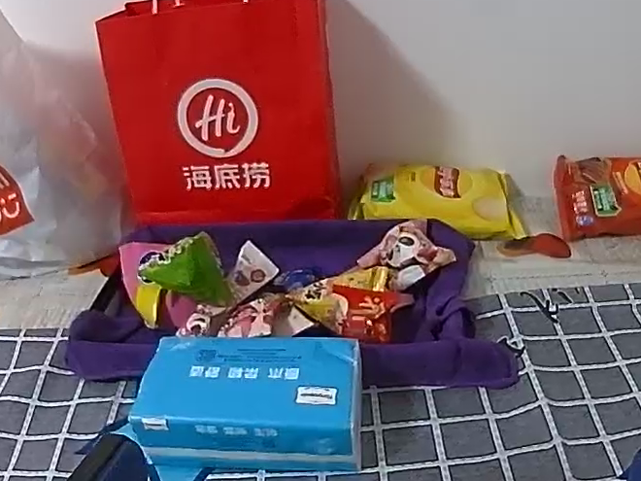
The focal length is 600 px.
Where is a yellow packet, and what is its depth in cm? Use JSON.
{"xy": [471, 202], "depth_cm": 65.0}
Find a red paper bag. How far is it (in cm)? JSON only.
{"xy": [218, 84], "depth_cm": 54.6}
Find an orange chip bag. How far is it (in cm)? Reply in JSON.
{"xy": [606, 193], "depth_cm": 65.9}
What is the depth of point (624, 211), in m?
0.646
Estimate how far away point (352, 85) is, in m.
0.660
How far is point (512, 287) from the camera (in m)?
0.579
